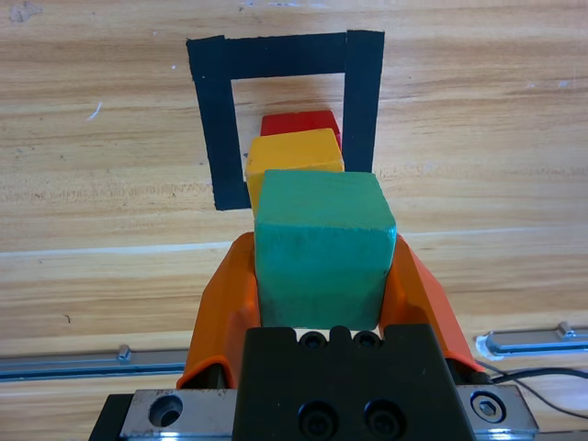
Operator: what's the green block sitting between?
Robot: The two orange gripper fingers
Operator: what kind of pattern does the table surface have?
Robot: Light wood grain
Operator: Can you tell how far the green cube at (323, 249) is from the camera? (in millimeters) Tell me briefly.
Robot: 107 millimeters, roughly.
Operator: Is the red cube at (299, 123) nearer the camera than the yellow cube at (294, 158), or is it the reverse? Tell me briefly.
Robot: I'd say the yellow cube.
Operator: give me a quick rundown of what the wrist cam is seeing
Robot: The gripper's orange fingers are holding a green cube over a light wooden surface. Beyond it are a yellow block and a red block near a dark tape outline. Metal rails run along the lower left and right, with a black cable on the right.
